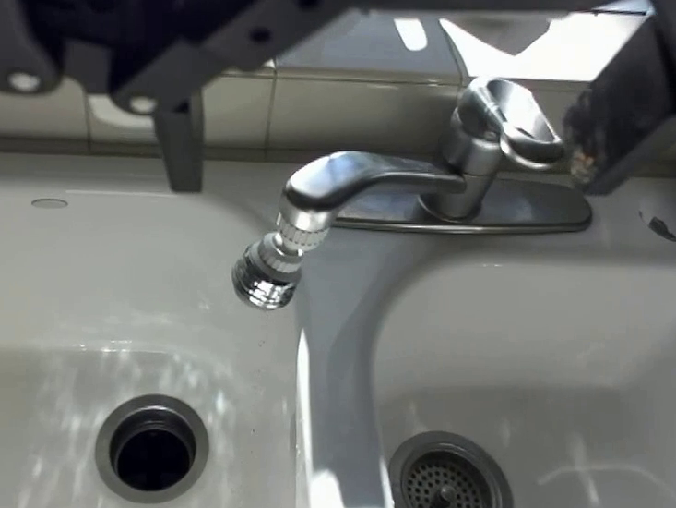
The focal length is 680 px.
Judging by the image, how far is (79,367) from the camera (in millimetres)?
443

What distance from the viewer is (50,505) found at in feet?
1.257

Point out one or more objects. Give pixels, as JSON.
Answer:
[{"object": "divider", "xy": [348, 401]}]

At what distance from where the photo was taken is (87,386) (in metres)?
0.435

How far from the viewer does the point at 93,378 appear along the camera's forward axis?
43.9 centimetres

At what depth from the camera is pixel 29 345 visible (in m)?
0.446
